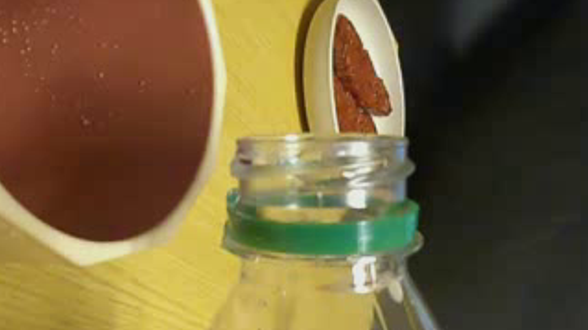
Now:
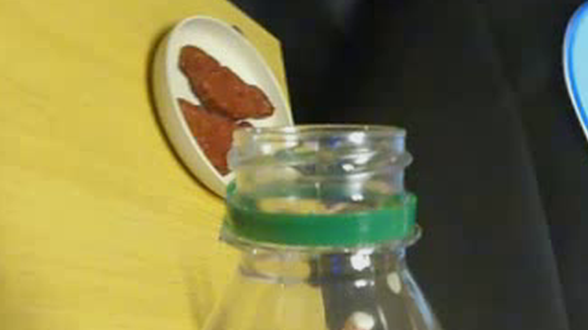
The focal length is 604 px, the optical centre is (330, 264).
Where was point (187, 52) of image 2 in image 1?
[340, 22]
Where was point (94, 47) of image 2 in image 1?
out of view
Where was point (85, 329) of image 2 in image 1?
[151, 296]
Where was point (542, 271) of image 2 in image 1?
out of view
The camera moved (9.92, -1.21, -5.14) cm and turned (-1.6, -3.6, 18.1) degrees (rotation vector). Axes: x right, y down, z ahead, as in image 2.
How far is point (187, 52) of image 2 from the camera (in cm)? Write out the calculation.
Same point in image 1: (340, 22)
Lens distortion: too large to triangulate
Depth by eye ≈ 55.5 cm
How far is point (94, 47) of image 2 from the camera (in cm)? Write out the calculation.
Same point in image 1: out of view, so can't triangulate
Depth by eye ≈ 48.0 cm
